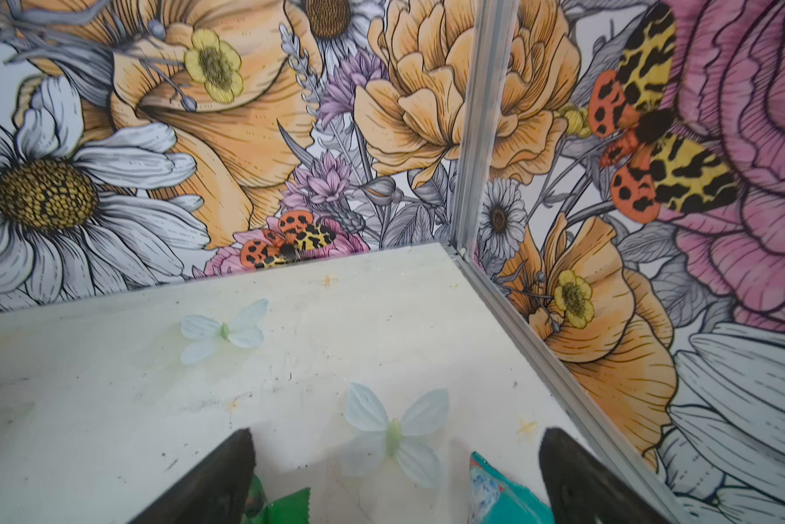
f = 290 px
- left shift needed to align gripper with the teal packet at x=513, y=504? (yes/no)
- No
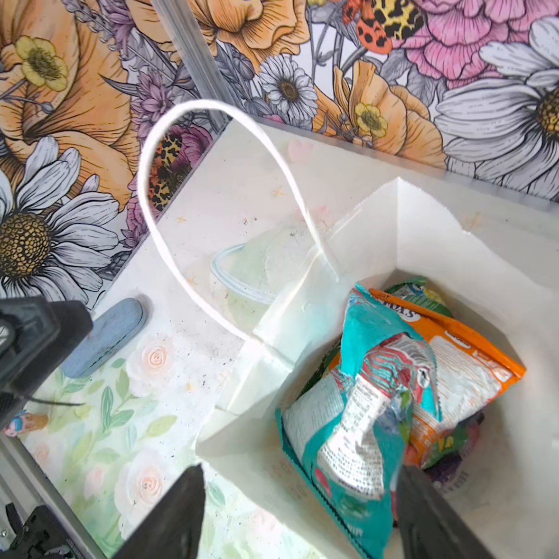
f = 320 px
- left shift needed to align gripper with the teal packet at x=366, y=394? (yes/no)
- No
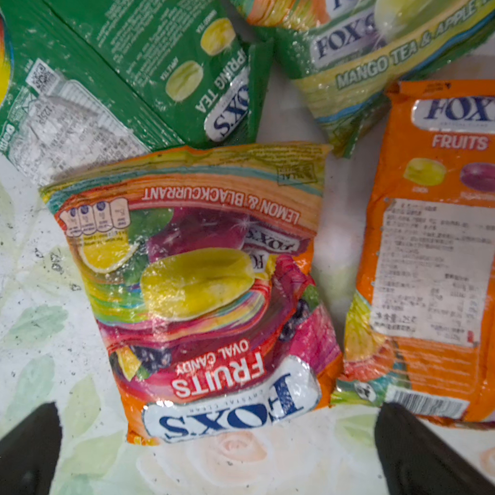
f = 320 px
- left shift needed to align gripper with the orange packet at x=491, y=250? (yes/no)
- No
